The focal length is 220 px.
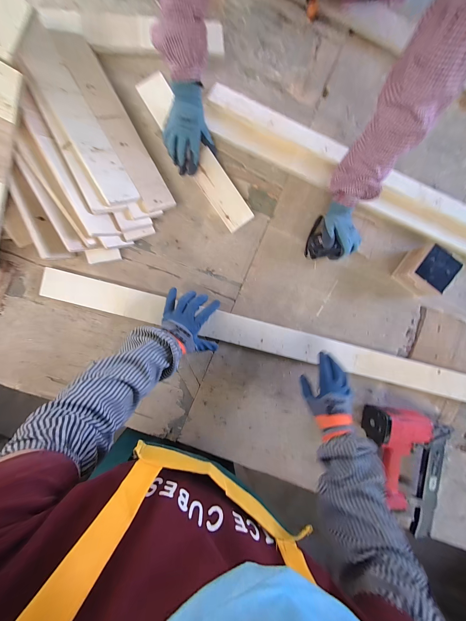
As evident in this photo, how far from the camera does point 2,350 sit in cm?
53.6

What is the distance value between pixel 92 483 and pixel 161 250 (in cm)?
46.9

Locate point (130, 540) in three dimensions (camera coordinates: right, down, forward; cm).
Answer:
(-8.4, 18.8, 17.9)

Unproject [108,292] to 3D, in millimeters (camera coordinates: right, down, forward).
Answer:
(-302, -43, 527)

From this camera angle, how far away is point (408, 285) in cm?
56.6

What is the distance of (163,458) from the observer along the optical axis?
266 millimetres

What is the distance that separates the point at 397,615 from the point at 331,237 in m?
0.59

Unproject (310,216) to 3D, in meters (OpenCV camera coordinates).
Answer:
(0.204, -0.248, 0.575)

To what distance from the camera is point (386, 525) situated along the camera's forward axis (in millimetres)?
329

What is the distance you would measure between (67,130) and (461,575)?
2.50 meters

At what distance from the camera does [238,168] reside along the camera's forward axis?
55.6cm

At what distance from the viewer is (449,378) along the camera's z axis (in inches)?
23.51

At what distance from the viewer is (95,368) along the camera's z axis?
37.6 cm

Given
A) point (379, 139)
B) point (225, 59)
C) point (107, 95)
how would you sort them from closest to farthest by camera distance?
point (379, 139)
point (107, 95)
point (225, 59)

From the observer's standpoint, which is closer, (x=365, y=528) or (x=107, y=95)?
(x=365, y=528)

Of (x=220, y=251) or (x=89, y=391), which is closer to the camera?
(x=89, y=391)

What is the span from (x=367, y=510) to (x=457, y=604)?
1882mm

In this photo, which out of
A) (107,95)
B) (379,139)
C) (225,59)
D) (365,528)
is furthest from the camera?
(225,59)

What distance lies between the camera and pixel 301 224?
57.4cm

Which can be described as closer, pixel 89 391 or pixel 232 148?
pixel 89 391

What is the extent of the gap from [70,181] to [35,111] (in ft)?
0.46

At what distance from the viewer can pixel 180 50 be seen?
412mm

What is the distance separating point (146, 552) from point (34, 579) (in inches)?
2.82
